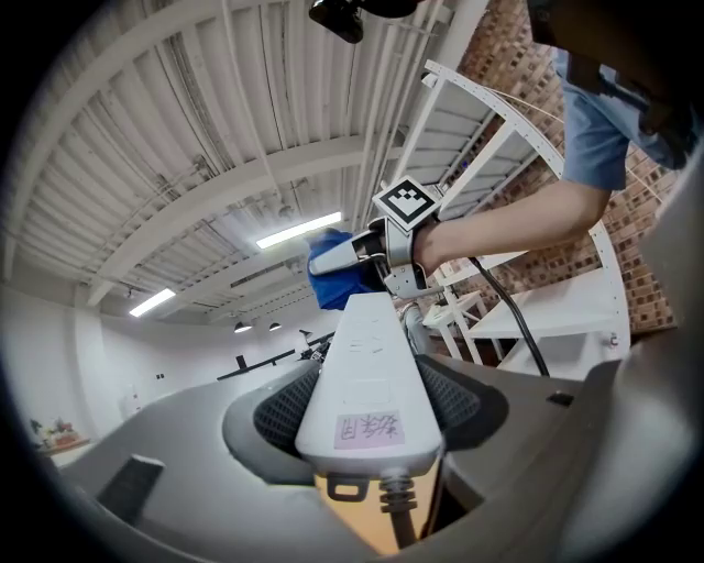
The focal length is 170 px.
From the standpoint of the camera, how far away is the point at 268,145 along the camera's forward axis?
4.310ft

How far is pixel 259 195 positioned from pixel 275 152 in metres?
0.632

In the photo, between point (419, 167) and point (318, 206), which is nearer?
point (419, 167)

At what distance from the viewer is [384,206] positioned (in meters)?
0.167

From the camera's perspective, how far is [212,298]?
10.531 ft

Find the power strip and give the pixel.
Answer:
[369, 375]

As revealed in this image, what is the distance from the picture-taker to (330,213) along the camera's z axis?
83.75 inches

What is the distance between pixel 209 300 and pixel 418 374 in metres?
4.933

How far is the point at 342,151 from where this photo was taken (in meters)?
1.504

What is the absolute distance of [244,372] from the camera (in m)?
2.487

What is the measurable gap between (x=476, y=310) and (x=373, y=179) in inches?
78.58

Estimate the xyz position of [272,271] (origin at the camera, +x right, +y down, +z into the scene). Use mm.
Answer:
(-1876, -142, 3250)

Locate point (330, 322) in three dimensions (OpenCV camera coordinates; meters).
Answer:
(-0.869, 1.276, 4.560)

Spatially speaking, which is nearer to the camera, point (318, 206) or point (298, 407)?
point (298, 407)

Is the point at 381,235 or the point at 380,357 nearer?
the point at 380,357

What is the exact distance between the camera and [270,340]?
416.8cm

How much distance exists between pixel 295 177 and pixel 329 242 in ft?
5.755

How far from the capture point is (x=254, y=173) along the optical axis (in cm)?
133.3
